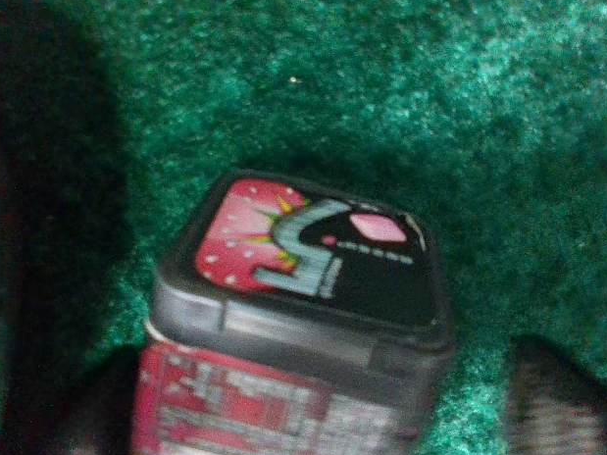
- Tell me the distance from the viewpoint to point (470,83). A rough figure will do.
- 11 centimeters
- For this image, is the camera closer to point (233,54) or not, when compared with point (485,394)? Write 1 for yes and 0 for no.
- 1
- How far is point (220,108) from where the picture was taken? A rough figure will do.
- 11 centimeters
